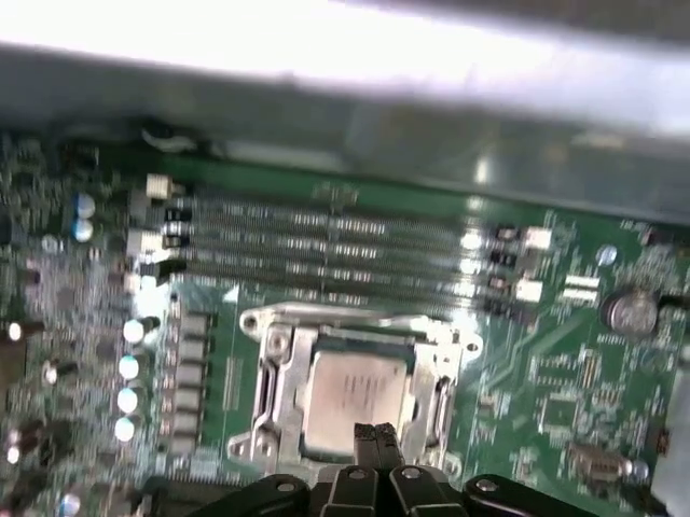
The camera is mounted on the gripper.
<question>So how far away from us is the point at [146, 364] in this picture?</question>
<answer>approximately 6.9 inches</answer>
<question>Estimate how far from the lens the seated cpu near [350, 389] is.</question>
<answer>approximately 6.8 inches</answer>
<question>What is the distance between the seated cpu near [350, 389] and the point at [45, 319], measured point to point?</question>
<answer>approximately 5.0 inches</answer>
